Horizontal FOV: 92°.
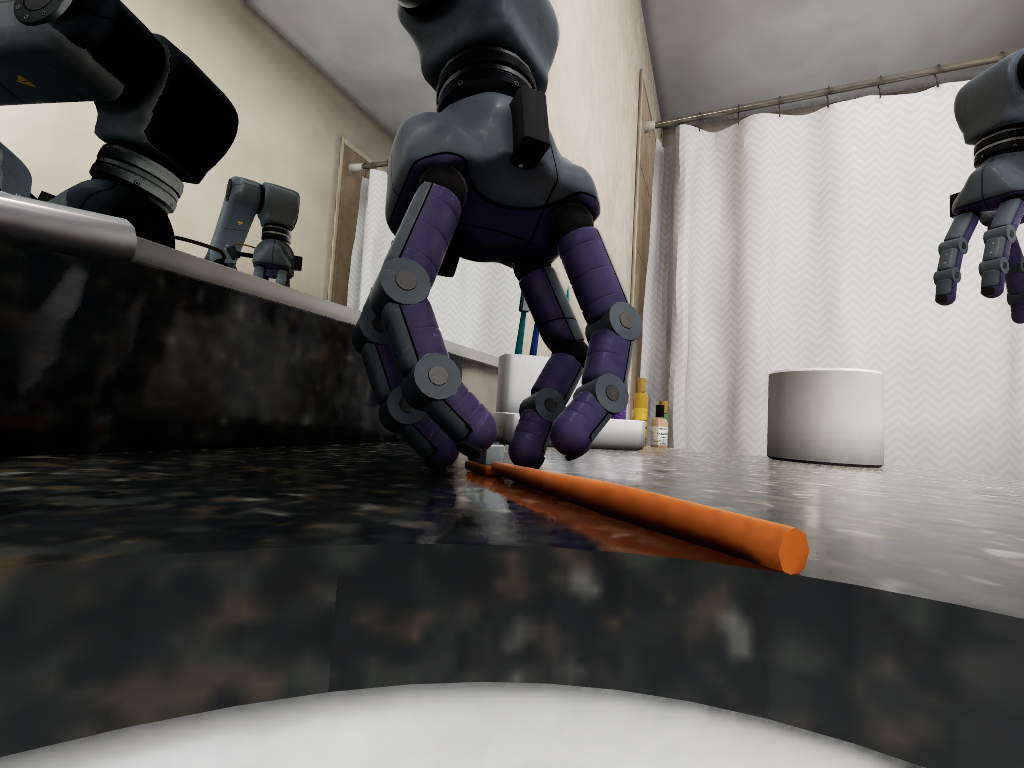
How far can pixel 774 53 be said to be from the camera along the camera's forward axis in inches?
81.25

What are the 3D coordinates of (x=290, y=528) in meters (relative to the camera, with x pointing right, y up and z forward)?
(-0.052, -0.034, 0.116)

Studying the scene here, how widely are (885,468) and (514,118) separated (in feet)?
1.674

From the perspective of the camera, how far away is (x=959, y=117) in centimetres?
65.1

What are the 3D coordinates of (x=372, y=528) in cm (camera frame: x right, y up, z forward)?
(-3.4, -3.5, 12.1)

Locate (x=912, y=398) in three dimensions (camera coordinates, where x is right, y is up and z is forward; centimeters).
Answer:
(127.5, -4.6, 156.8)

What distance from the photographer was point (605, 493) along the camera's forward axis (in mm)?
154

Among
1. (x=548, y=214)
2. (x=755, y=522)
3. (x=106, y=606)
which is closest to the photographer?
(x=106, y=606)

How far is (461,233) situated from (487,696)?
8.58 inches

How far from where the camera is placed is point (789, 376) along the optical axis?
20.97 inches

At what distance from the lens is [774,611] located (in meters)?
0.103

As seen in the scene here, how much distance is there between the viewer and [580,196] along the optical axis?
252mm

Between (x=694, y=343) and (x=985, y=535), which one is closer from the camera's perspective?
(x=985, y=535)

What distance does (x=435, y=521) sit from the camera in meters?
0.133

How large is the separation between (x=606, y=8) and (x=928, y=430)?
157.2cm

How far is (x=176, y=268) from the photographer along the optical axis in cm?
28.4

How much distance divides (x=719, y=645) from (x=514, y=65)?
28.6 cm

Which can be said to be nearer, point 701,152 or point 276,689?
point 276,689

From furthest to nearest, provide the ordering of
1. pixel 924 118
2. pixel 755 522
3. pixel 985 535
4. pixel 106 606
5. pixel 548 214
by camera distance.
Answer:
1. pixel 924 118
2. pixel 548 214
3. pixel 985 535
4. pixel 755 522
5. pixel 106 606

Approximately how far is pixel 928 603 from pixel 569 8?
1229mm

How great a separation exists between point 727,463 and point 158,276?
1.439ft

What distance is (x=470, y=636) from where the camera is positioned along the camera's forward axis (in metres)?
0.110

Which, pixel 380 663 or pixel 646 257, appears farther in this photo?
pixel 646 257
